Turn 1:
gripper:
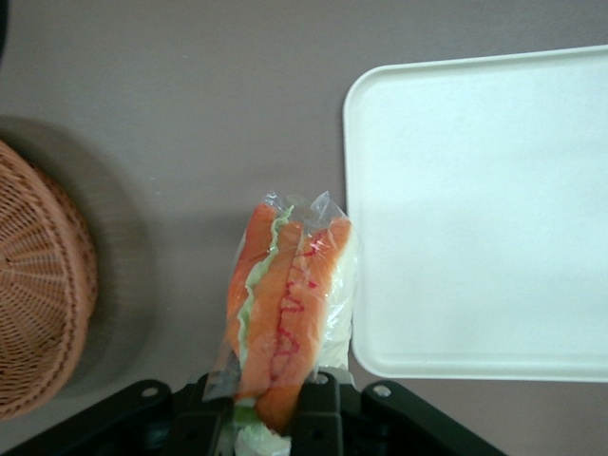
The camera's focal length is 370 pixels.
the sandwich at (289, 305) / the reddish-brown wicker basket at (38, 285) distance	343 mm
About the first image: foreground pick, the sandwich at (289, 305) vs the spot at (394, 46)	the sandwich at (289, 305)
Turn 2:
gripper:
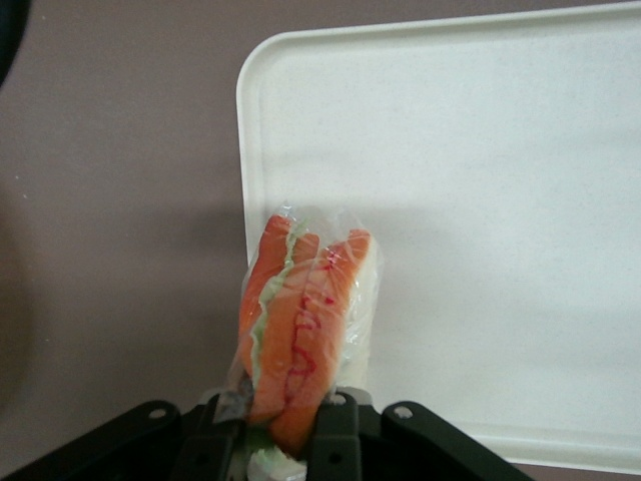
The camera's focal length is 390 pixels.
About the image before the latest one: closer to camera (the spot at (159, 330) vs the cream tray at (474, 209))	the cream tray at (474, 209)
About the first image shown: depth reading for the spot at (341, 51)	297 mm
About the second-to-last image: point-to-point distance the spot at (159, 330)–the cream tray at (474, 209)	317 mm
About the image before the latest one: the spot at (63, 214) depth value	295 mm
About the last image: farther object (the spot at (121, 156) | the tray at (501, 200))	the spot at (121, 156)
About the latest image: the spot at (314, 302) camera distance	134 mm
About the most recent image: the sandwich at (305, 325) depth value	126 mm
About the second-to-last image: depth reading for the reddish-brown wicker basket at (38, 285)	356 mm
